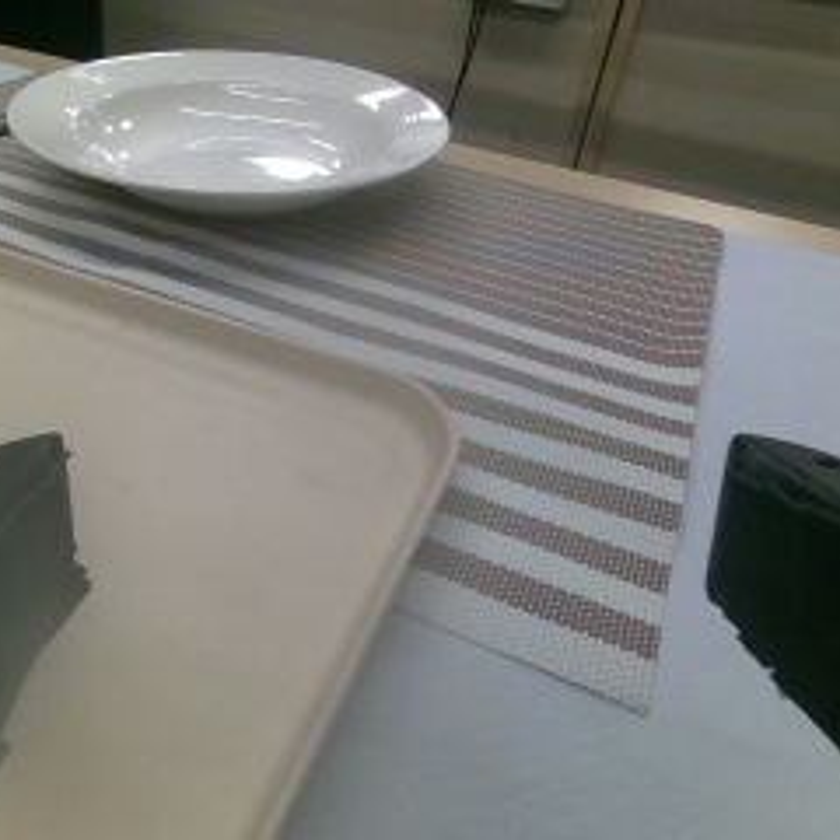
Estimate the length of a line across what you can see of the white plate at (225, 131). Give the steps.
Actual span ≈ 20.0 cm
Edges: (15, 133), (446, 133)
Span in pixels = 446 - 15 = 431 px
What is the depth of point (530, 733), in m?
0.164
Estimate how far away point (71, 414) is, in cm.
23.2
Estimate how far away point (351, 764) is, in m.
0.156
